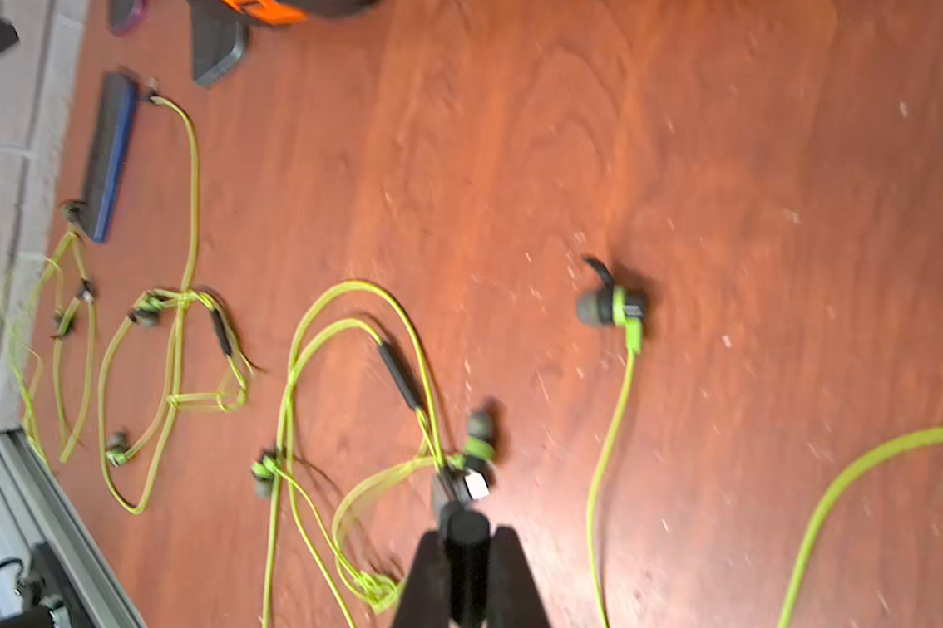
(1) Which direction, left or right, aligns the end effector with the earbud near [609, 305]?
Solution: right
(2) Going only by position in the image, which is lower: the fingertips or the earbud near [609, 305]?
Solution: the fingertips
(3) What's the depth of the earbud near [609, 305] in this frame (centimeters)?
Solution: 19.8 cm
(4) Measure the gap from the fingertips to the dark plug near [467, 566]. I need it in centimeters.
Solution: 1.4 cm
